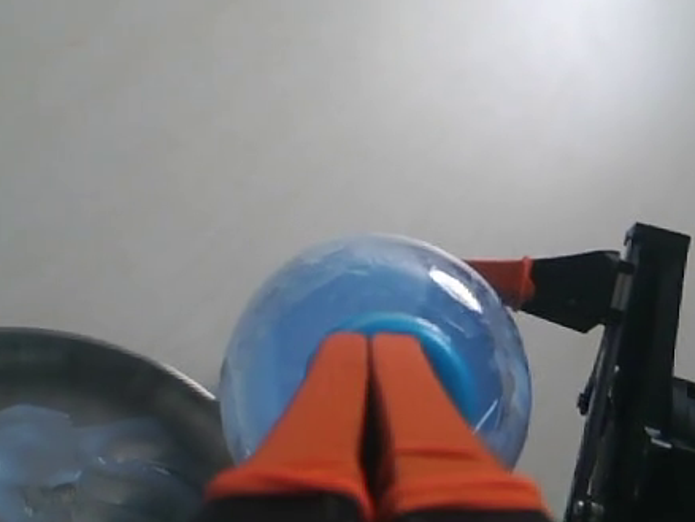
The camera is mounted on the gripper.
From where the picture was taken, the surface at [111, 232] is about 36.7 centimetres away.
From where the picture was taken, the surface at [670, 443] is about 22.8 centimetres away.
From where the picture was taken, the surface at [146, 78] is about 40.0 centimetres away.
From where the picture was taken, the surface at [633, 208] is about 50.4 centimetres away.
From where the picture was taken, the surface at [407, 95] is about 46.2 centimetres away.
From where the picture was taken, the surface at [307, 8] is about 45.5 centimetres away.
